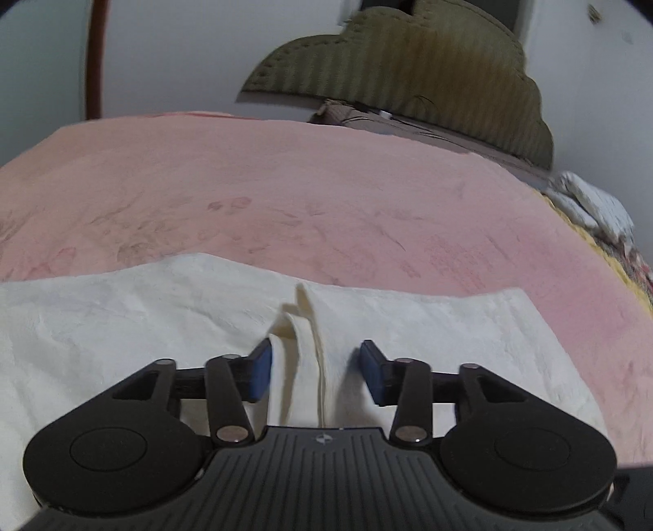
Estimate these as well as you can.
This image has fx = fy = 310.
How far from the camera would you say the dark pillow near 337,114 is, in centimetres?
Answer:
It's about 113.6 centimetres away.
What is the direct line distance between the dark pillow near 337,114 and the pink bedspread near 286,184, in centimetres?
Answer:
Around 94.8 centimetres.
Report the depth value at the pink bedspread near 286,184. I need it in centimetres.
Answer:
36.7 centimetres, roughly.
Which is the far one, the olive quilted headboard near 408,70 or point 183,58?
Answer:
The olive quilted headboard near 408,70 is further.
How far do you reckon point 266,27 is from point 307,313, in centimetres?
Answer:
The distance is about 143.3 centimetres.
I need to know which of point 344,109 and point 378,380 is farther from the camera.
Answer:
Farther: point 344,109
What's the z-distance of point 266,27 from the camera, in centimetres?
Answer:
Estimated at 102.3 centimetres.
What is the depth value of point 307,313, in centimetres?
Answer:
It's roughly 18.0 centimetres from the lens.
